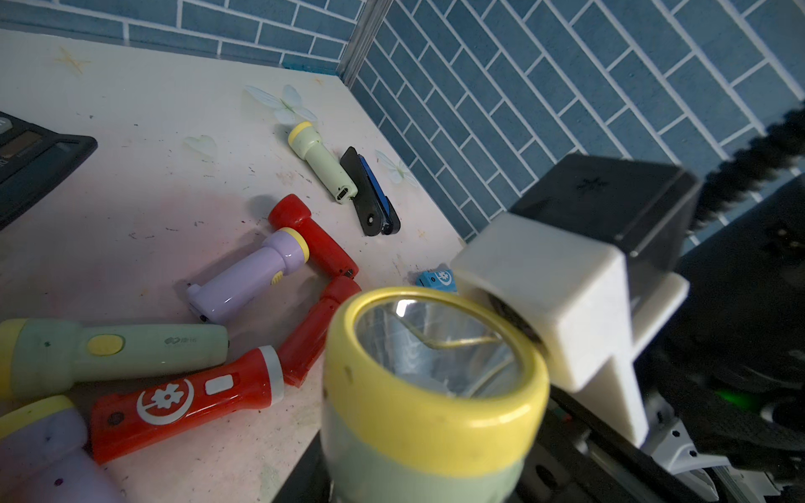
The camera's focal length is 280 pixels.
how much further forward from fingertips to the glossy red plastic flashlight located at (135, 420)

62 mm

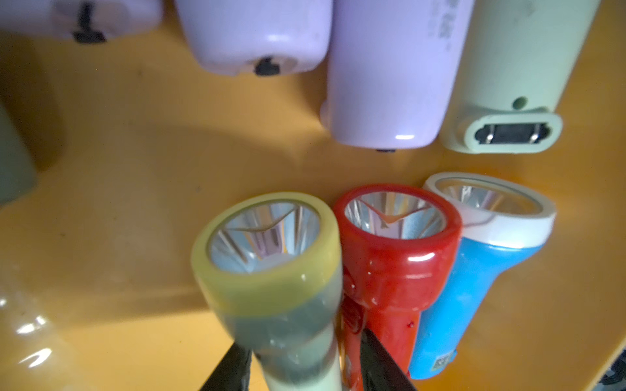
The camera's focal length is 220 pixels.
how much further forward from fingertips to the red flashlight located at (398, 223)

10 mm

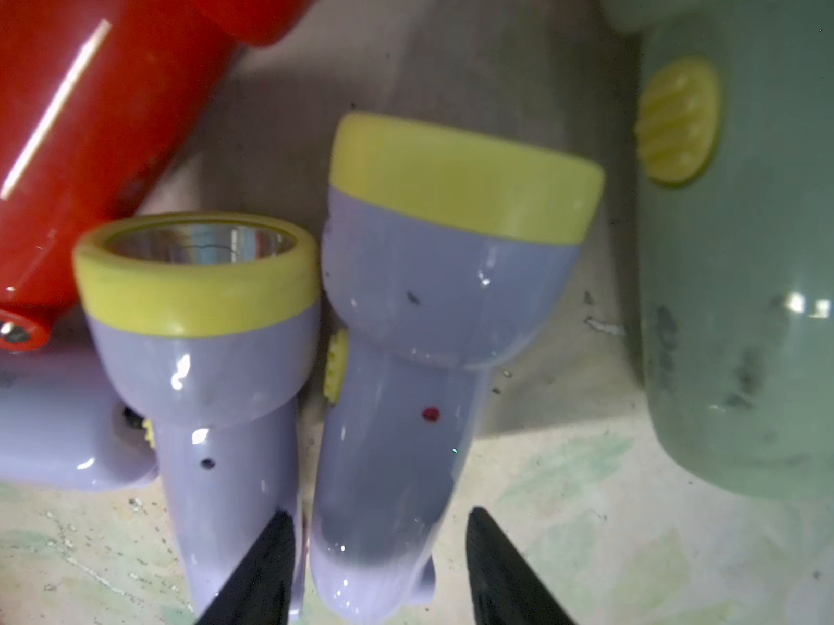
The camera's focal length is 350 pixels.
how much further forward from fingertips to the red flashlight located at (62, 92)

6 mm

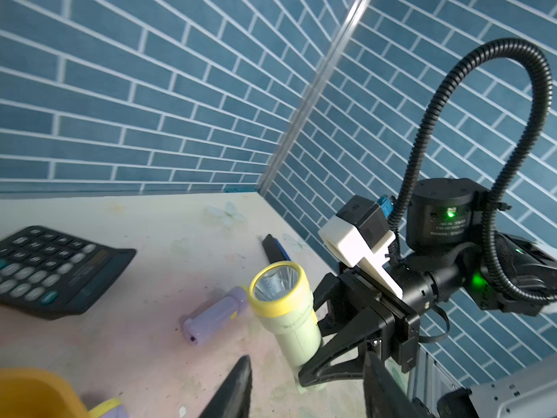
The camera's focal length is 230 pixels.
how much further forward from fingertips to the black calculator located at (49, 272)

179 mm

